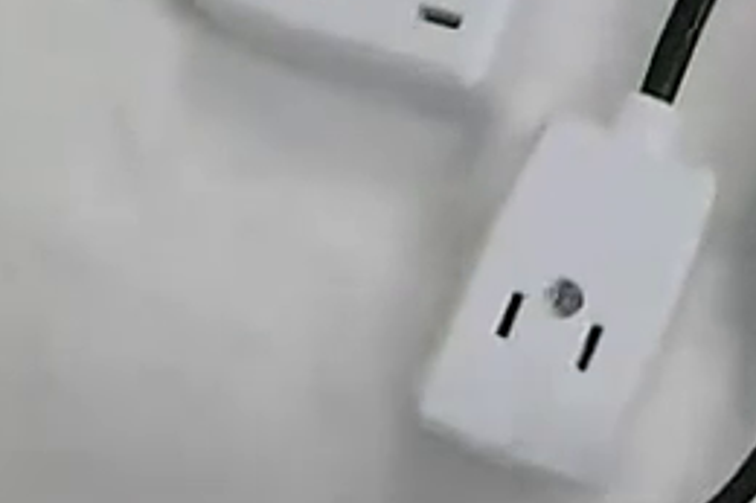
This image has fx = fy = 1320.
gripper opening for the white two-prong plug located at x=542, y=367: 2.4 centimeters
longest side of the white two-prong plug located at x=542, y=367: 4.9 centimeters
